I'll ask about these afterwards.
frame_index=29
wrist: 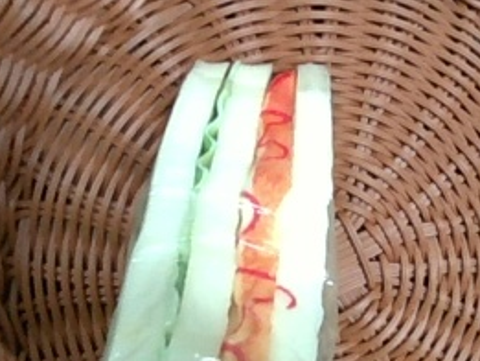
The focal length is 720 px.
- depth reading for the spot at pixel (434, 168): 10.0 inches
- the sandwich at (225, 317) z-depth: 6.8 inches
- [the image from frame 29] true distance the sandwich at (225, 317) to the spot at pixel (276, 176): 1.8 inches
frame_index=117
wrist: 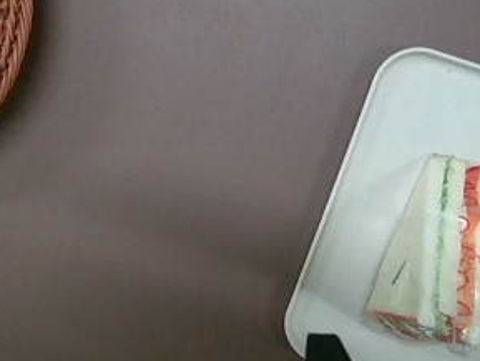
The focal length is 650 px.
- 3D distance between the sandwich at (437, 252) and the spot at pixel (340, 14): 7.5 inches
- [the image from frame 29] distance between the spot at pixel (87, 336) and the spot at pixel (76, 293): 0.6 inches
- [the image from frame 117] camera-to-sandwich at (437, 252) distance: 18.1 inches
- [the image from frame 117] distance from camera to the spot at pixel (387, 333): 21.2 inches
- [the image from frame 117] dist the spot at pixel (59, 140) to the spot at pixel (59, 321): 6.3 inches
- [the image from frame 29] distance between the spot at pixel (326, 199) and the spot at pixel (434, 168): 2.9 inches
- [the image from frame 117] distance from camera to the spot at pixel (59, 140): 21.1 inches
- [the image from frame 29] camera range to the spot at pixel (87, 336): 10.1 inches
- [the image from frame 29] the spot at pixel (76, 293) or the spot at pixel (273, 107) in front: The spot at pixel (273, 107)
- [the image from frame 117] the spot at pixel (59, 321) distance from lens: 22.1 inches
